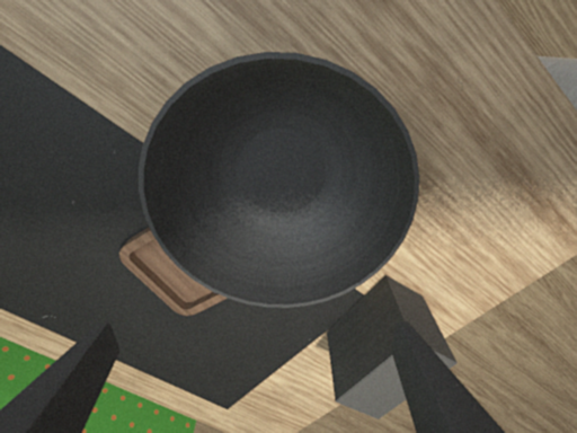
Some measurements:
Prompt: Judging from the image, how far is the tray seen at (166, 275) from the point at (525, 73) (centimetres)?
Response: I get 33.2 centimetres.

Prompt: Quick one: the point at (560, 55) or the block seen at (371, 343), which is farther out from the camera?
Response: The point at (560, 55) is further.

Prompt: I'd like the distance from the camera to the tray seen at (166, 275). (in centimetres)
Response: Maybe 30.5 centimetres.

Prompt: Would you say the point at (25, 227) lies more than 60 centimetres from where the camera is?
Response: no

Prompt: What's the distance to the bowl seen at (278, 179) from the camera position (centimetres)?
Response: Close to 25.5 centimetres.

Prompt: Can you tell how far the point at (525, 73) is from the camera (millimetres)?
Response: It's roughly 221 millimetres from the lens.

